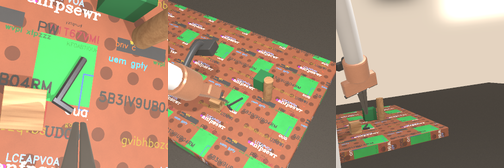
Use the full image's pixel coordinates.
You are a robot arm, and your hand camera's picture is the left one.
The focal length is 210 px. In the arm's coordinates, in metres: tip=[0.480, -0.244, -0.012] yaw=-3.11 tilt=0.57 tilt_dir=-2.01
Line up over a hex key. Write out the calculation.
Hex key: at (67, 86)
Where the gripper would land: (64, 119)
Gap right in the image ≈ 0.001 m
Gap up in the image ≈ 0.032 m
Image right, in the arm's axes = (cos(yaw), sin(yaw)) = (cos(-3.11), sin(-3.11)) = (-1.000, -0.032)
Image up, in the arm's axes = (-sin(yaw), cos(yaw)) = (0.032, -1.000)
Move = gap right × image right + gap up × image up = 0.001 × (-1.000, -0.032) + 0.032 × (0.032, -1.000) = (0.000, -0.032) m
Target = tip + move = (0.480, -0.244) + (0.000, -0.032) = (0.480, -0.276) m
Distance to move = √(0.000² + (-0.032)²) = 0.032 m
Lined up to begin with (within 0.02 m)? 0.032 ≥ 0.02, so no
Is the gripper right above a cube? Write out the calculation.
Cube: at (23, 109)
Where the gripper would land: (64, 119)
Gap right in the image ≈ -0.041 m
Gap up in the image ≈ 0.009 m
Image right, in the arm's axes = (cos(yaw), sin(yaw)) = (cos(-3.11), sin(-3.11)) = (-1.000, -0.032)
Image up, in the arm's axes = (-sin(yaw), cos(yaw)) = (0.032, -1.000)
Move = gap right × image right + gap up × image up = -0.041 × (-1.000, -0.032) + 0.009 × (0.032, -1.000) = (0.041, -0.008) m
Target = tip + move = (0.480, -0.244) + (0.041, -0.008) = (0.521, -0.252) m
Distance to move = √(0.041² + (-0.008)²) = 0.042 m
Lined up (within 0.02 m)? 0.042 ≥ 0.02, so no
